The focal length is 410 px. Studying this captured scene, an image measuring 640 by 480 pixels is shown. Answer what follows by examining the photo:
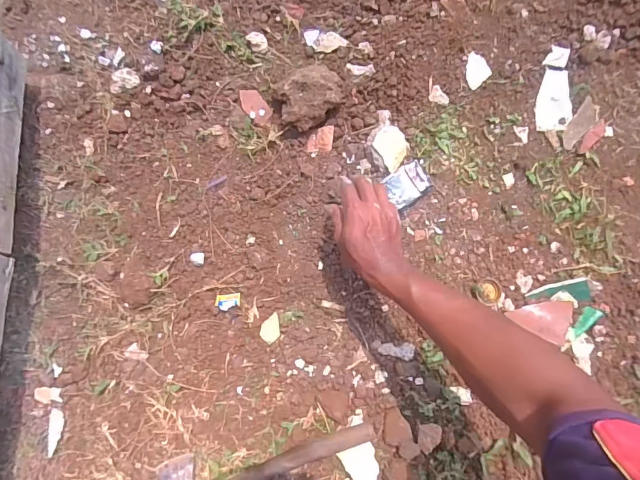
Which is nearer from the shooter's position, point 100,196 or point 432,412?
point 432,412

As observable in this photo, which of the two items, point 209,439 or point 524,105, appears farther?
point 524,105

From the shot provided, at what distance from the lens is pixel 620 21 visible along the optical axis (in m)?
0.71

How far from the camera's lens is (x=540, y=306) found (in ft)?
2.00

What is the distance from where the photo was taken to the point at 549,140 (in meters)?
0.67

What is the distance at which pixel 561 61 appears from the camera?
68.1cm

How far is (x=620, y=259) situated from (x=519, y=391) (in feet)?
1.31

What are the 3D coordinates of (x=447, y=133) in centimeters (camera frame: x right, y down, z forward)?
(21.0, -17.5, 67.0)

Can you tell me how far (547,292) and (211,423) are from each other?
52.4cm

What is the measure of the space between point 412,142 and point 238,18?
367mm

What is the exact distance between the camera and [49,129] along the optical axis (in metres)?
0.65

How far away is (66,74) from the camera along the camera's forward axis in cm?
66.1

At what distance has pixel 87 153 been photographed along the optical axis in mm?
649

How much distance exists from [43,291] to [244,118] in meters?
0.41

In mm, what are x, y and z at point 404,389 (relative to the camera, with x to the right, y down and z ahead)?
(121, 215, 585)

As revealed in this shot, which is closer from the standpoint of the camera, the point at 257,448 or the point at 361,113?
the point at 257,448

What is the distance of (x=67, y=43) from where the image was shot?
661 mm

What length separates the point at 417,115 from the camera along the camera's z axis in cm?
66.5

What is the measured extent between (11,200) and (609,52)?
3.163 feet

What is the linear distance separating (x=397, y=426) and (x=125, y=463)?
376 mm

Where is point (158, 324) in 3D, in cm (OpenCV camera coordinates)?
(-24.1, 12.6, 61.0)
